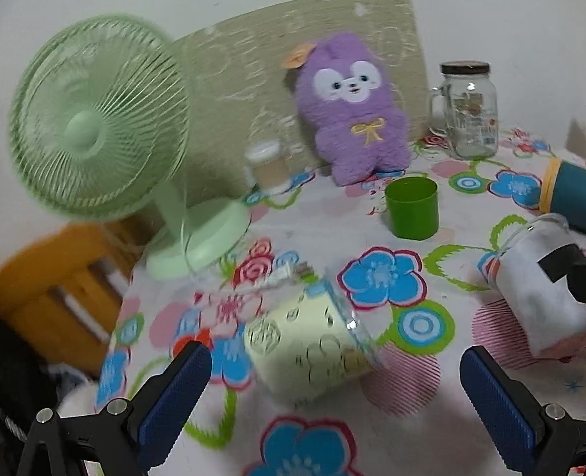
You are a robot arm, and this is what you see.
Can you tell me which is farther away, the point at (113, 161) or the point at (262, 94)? the point at (262, 94)
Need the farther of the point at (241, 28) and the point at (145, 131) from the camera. the point at (241, 28)
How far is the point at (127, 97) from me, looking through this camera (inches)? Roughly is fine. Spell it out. nine inches
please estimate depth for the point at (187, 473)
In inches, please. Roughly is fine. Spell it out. six inches
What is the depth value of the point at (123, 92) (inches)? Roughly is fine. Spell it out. nine inches
